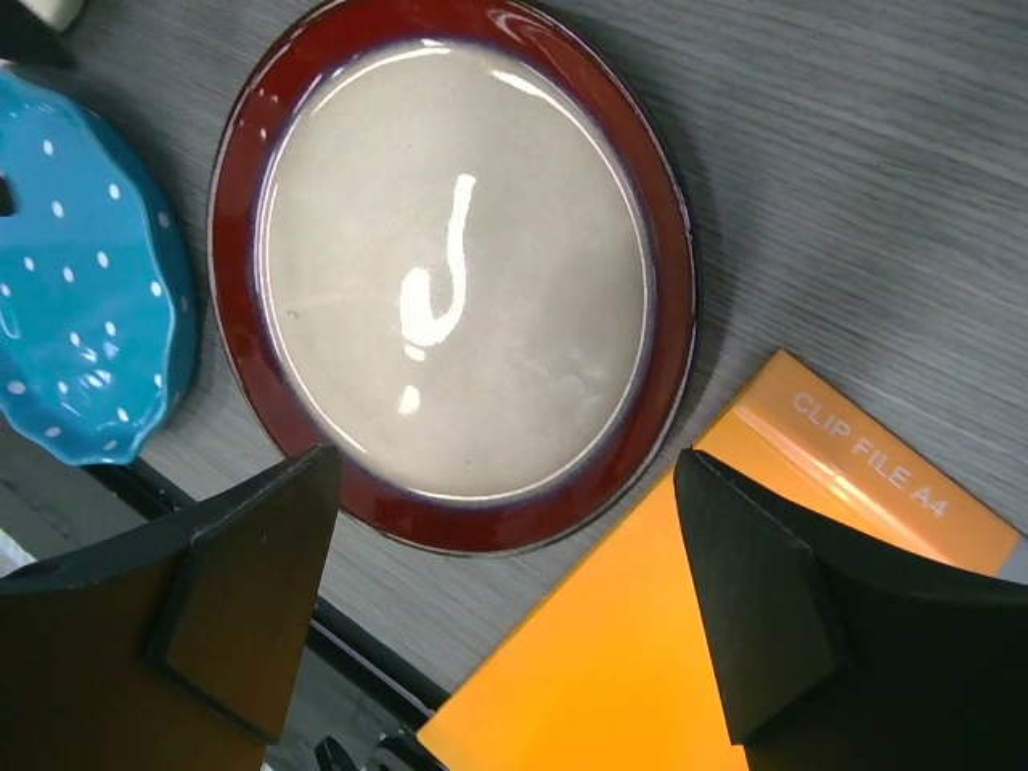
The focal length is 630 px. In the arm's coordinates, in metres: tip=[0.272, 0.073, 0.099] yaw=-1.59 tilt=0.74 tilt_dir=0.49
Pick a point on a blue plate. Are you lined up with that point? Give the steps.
Blue plate: at (98, 301)
Where the gripper would land, going straight down: (596, 389)
Error right in the picture ≈ -0.267 m
Error up in the picture ≈ 0.015 m
Picture right, in the arm's axes = (cos(yaw), sin(yaw)) = (cos(-1.59), sin(-1.59)) = (-0.019, -1.000)
Picture up, in the arm's axes = (-sin(yaw), cos(yaw)) = (1.000, -0.019)
Move = error right * picture right + error up * picture up = -0.267 * (-0.019, -1.000) + 0.015 * (1.000, -0.019) = (0.020, 0.267) m
Target = tip + move = (0.272, 0.073) + (0.020, 0.267) = (0.292, 0.340) m
Length of the move = sqrt(0.020^2 + 0.267^2) = 0.268 m
Lined up (within 0.02 m)? 0.268 >= 0.02, so no
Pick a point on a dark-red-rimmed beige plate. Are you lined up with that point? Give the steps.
Dark-red-rimmed beige plate: at (455, 272)
Where the gripper would land, going straight down: (596, 389)
Error right in the picture ≈ -0.055 m
Error up in the picture ≈ 0.038 m
Picture right, in the arm's axes = (cos(yaw), sin(yaw)) = (cos(-1.59), sin(-1.59)) = (-0.019, -1.000)
Picture up, in the arm's axes = (-sin(yaw), cos(yaw)) = (1.000, -0.019)
Move = error right * picture right + error up * picture up = -0.055 * (-0.019, -1.000) + 0.038 * (1.000, -0.019) = (0.039, 0.054) m
Target = tip + move = (0.272, 0.073) + (0.039, 0.054) = (0.311, 0.127) m
Length of the move = sqrt(0.039^2 + 0.054^2) = 0.067 m
Lined up (within 0.02 m)? 0.067 >= 0.02, so no
